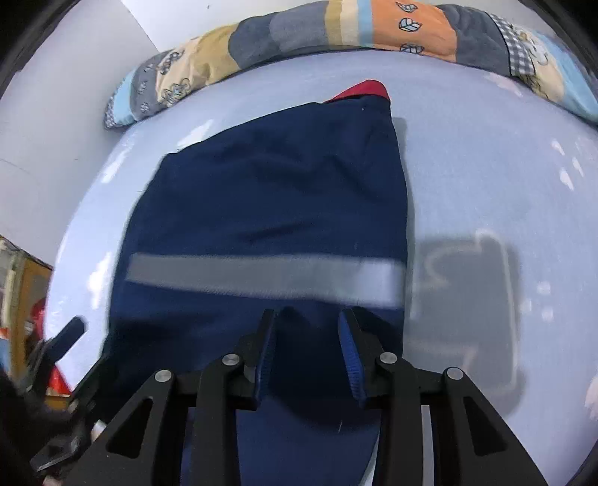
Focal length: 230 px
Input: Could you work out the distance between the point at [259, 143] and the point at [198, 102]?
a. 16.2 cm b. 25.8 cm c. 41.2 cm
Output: c
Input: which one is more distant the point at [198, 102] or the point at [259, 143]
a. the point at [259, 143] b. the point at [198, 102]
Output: b
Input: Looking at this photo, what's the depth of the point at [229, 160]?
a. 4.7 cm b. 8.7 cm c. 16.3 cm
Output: c
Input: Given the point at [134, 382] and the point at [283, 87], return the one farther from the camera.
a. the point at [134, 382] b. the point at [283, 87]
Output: b
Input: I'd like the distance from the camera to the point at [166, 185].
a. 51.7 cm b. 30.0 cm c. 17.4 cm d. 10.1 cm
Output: c
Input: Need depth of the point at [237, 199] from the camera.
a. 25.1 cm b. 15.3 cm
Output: b
